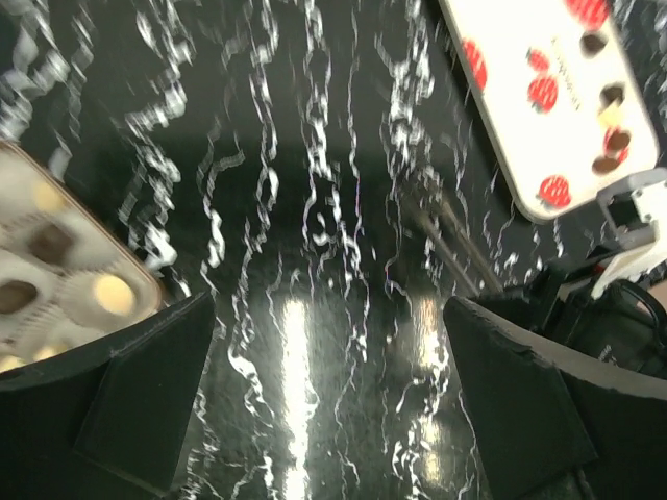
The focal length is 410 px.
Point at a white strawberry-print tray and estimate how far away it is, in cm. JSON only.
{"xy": [538, 83], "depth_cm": 53.6}
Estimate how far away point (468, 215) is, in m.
0.49
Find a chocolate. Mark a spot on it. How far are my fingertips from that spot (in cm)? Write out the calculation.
Where the fingertips would meet: pixel (329, 306), depth ≈ 14.9 cm
Chocolate: pixel (17, 294), depth ≈ 32.7 cm
Ahead = object depth - fingertip depth = 32.7 - 14.9 = 17.8 cm
Right of the fingertips ≈ -25.7 cm
Down from the fingertips ≈ 1.4 cm
Distance = √(ahead² + right² + down²) = √(17.8² + (-25.7)² + 1.4²) = 31.3 cm
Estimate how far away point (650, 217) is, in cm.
21.9
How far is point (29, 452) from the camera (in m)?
0.06
